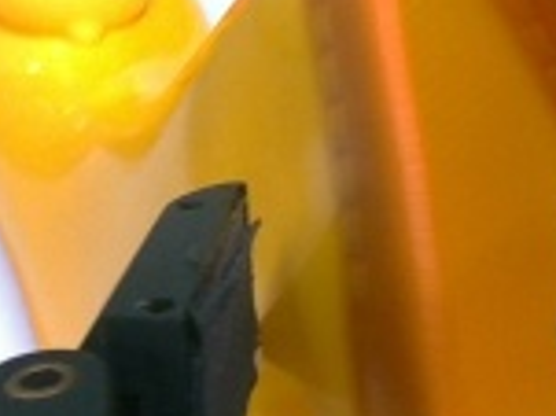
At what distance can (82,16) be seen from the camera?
219mm

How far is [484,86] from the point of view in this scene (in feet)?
0.496

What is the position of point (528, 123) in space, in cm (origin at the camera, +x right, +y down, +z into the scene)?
(4.8, -1.6, 15.1)

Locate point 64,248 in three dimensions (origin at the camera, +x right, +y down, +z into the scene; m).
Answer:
(-0.057, 0.011, 0.221)

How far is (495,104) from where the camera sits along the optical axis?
151mm

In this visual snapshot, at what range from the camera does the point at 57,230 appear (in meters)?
0.223

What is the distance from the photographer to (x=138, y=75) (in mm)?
224

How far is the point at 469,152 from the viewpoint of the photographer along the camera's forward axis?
153mm

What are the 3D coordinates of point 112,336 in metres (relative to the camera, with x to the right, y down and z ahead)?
(-0.016, 0.013, 0.078)

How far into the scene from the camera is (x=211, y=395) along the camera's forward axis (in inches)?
3.25

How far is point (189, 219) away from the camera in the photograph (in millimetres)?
100

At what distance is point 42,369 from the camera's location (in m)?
0.077
